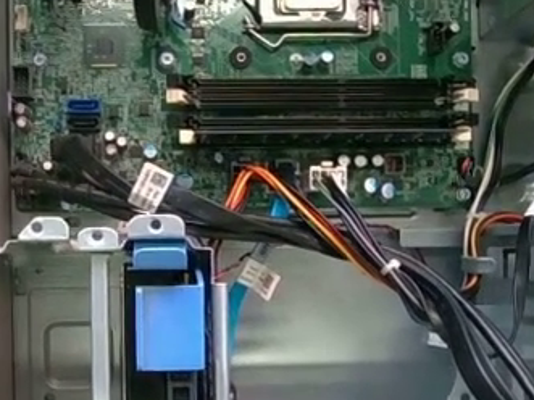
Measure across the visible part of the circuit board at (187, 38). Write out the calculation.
Real size ≈ 24.4 cm
Edges: (13, 38), (470, 38)
Size in pixels = 470 − 13 = 457 px
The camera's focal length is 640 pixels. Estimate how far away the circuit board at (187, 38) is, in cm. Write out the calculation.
Depth = focal length × real size ÷ size in pixels = 640 × 24.4 ÷ 457 = 34.2 cm
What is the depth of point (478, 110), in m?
0.35
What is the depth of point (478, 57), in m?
0.35
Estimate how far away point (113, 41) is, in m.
0.33
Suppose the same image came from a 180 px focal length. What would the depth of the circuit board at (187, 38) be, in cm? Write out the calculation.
Depth = focal length × real size ÷ size in pixels = 180 × 24.4 ÷ 457 = 9.6 cm
